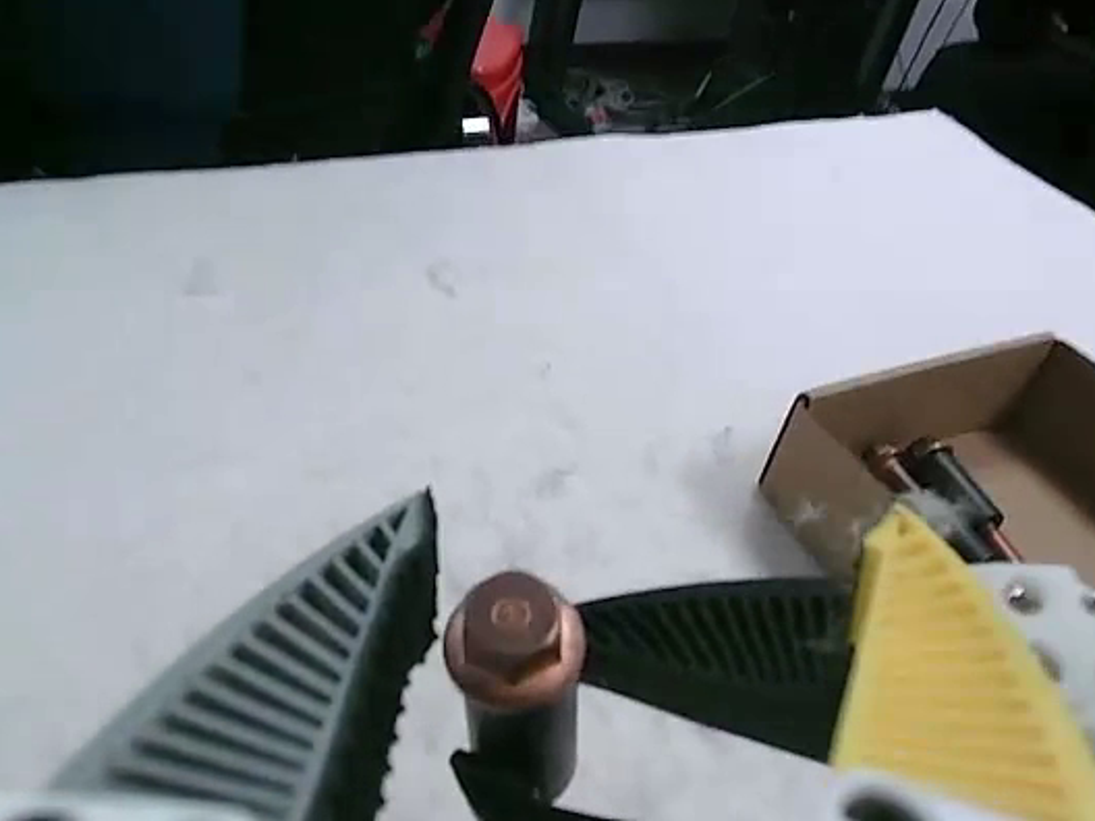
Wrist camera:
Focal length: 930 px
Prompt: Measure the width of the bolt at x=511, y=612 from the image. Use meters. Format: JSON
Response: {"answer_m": 0.014}

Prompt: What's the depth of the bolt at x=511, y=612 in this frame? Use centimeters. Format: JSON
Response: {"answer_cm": 13.8}

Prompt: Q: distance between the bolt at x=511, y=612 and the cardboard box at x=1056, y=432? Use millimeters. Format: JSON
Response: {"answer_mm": 378}

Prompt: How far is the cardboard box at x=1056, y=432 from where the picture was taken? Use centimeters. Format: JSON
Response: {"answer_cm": 42.2}

